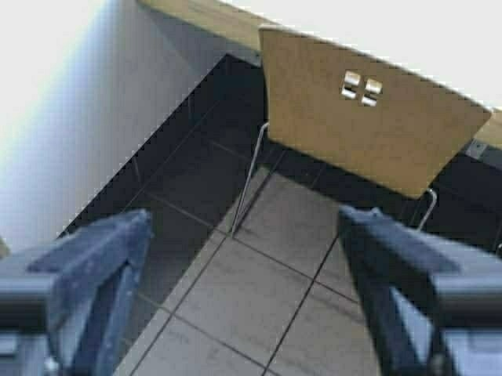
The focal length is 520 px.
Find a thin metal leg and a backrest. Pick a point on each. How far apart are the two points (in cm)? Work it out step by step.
Thin metal leg: at (246, 186), depth: about 132.7 cm
Backrest: at (346, 107), depth: about 90.4 cm
Gap across the image: about 21.7 cm
Depth gap = 132.7 - 90.4 = 42.3 cm
Distance = sqrt(gap across the image^2 + depth gap^2) = sqrt(21.7^2 + 42.3^2) = 47.5 cm
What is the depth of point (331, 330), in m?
1.327
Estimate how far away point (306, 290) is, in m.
1.384
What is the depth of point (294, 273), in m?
1.408
